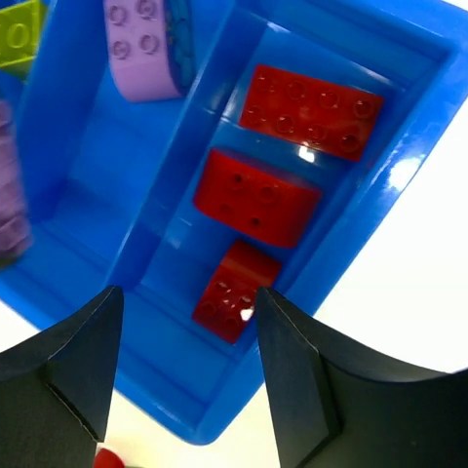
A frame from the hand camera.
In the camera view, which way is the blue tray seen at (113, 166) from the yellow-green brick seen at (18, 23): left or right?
Right.
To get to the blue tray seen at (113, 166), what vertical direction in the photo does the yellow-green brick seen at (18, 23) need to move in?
Down.
